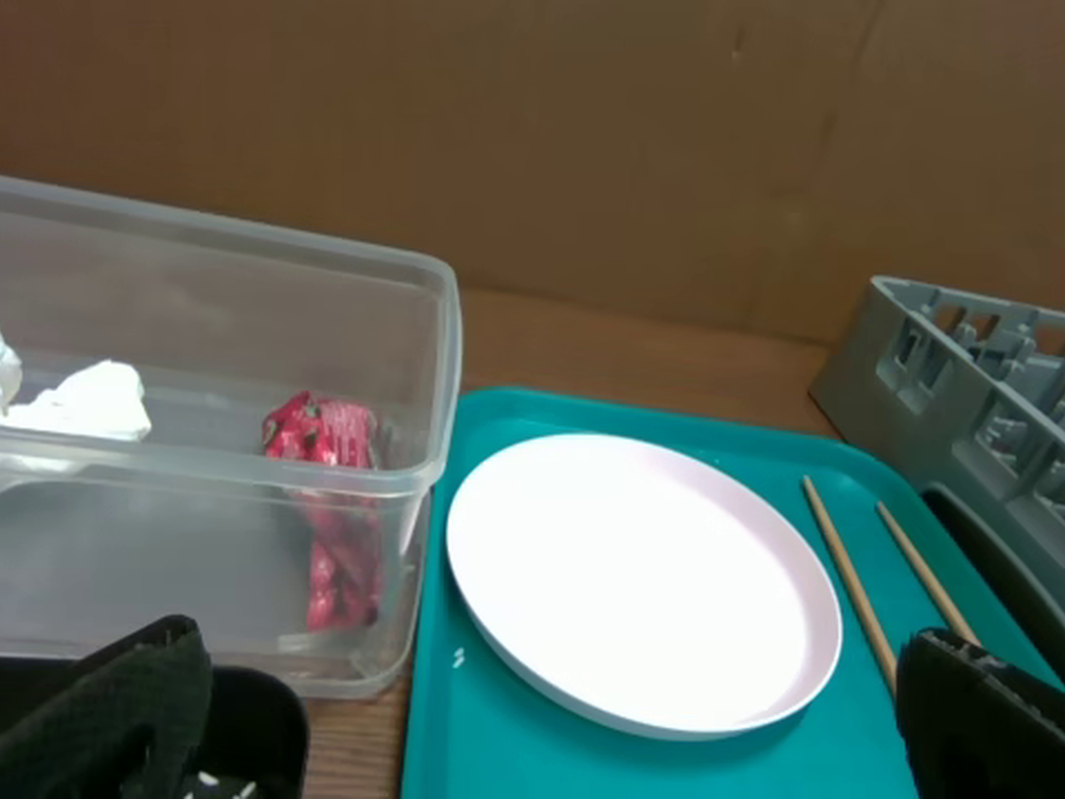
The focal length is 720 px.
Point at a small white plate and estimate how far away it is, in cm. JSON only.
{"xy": [646, 584], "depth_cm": 34.3}
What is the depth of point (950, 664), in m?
0.08
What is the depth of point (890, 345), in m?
0.51
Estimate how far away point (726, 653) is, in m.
0.32
